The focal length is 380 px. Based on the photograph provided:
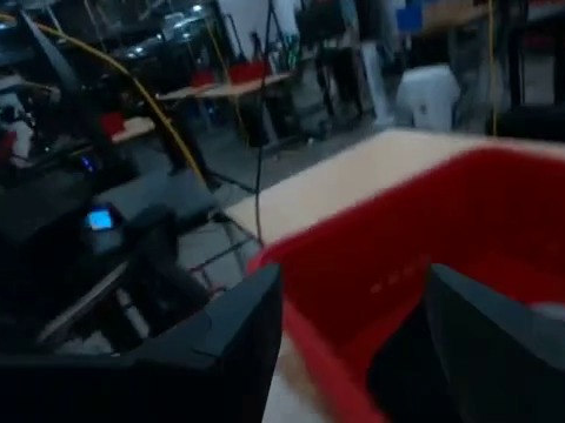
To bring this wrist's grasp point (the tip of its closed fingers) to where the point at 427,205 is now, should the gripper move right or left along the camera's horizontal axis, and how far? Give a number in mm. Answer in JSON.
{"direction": "right", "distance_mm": 208}

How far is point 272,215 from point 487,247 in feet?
1.916

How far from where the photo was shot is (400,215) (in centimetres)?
57.4

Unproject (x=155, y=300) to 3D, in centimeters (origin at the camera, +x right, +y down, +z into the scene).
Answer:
(-9.7, 6.9, 30.8)

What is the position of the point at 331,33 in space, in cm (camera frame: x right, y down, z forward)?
(45.8, -165.3, 353.5)

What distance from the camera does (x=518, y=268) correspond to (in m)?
0.603

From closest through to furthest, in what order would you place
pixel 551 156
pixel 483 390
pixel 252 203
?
pixel 483 390 < pixel 551 156 < pixel 252 203

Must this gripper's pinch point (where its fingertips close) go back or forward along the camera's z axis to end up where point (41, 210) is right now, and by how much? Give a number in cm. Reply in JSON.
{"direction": "forward", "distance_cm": 14.6}

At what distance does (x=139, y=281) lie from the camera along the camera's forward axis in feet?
1.018

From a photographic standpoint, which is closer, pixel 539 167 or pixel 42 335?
pixel 42 335

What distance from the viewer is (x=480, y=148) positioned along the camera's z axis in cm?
58.6

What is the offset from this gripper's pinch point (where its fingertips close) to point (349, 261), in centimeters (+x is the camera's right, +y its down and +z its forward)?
(7.8, 5.5, 45.4)

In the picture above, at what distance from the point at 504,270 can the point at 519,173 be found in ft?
0.563

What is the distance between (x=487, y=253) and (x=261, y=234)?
543 millimetres

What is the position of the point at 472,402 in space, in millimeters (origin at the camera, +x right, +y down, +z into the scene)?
(40, 41, 77)

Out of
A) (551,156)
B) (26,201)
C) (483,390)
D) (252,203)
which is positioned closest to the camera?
(483,390)

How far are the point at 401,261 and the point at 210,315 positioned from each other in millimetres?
567

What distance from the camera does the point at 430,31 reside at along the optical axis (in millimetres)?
3148

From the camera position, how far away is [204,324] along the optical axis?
7.1 cm

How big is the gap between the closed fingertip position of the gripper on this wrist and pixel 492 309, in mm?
41

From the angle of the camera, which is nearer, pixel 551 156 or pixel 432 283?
pixel 432 283

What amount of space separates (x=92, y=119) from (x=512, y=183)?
84.3 centimetres

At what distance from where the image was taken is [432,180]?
577 mm

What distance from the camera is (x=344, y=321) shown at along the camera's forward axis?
58.7 centimetres

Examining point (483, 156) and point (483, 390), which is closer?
point (483, 390)

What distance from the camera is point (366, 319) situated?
1.984ft
